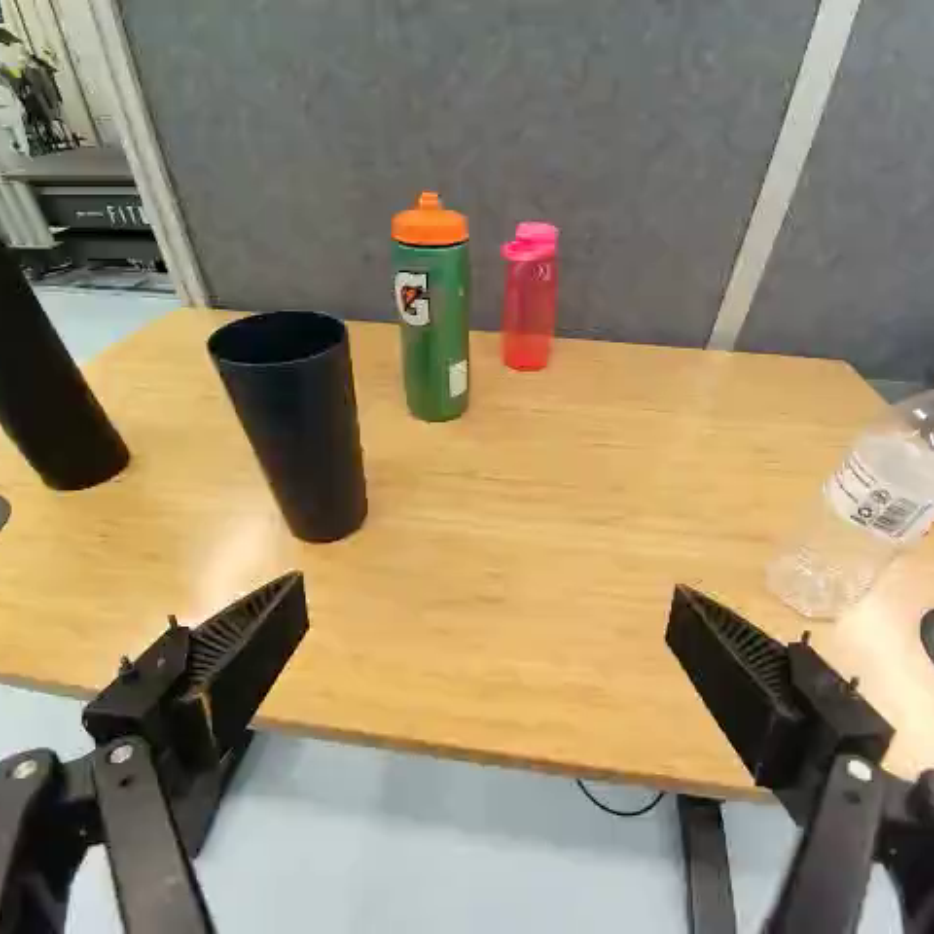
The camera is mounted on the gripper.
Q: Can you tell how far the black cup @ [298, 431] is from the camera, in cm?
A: 32 cm
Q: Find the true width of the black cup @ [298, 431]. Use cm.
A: 8 cm
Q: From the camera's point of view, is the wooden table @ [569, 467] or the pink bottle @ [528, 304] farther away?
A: The pink bottle
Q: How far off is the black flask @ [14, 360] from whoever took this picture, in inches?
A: 14 in
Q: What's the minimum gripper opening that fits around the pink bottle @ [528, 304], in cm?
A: 7 cm
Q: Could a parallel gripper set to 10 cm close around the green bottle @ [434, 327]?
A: Yes
